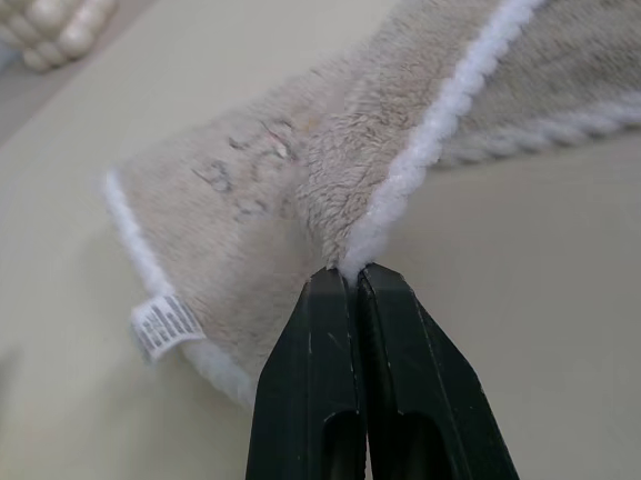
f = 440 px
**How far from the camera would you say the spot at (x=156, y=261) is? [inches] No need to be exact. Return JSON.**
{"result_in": 6}

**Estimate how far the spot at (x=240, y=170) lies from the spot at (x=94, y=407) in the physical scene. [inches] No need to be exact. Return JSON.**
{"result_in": 4}

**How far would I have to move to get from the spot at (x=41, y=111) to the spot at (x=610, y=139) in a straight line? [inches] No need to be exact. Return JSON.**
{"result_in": 16}

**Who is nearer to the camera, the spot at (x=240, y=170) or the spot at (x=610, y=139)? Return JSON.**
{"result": "spot at (x=610, y=139)"}

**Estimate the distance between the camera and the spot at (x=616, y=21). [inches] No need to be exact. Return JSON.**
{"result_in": 6}

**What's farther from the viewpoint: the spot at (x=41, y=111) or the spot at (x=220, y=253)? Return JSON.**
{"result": "spot at (x=41, y=111)"}

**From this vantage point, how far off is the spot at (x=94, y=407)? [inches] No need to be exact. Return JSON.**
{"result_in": 7}

